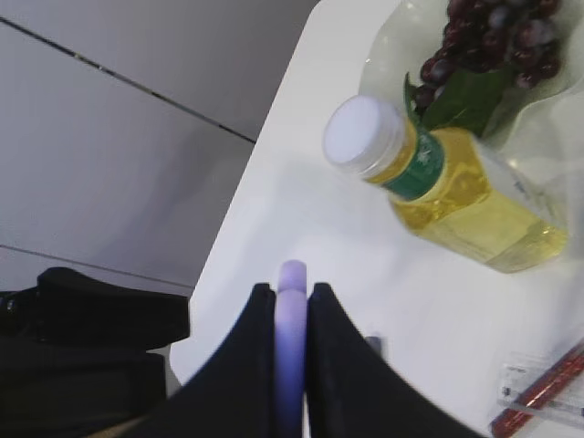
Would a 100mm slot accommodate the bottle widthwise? Yep.
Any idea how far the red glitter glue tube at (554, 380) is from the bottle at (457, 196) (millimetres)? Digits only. 149
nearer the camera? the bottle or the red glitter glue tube bottle
